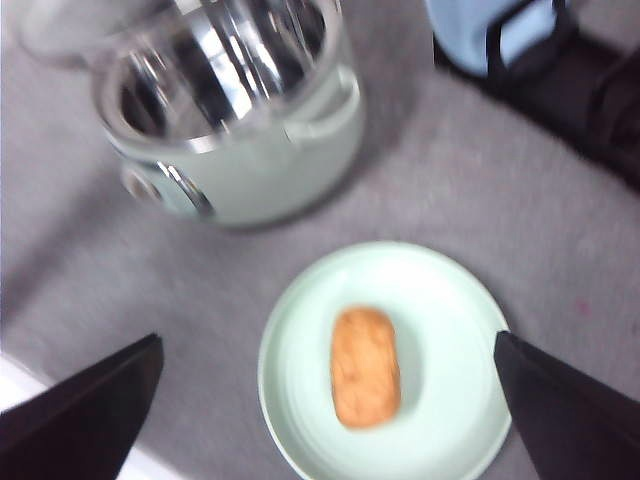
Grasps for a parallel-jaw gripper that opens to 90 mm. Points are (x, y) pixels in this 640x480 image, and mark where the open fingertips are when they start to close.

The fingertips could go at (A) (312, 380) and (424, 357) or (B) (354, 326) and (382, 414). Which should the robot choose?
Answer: A

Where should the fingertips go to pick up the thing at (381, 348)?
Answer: [[323, 371], [413, 364]]

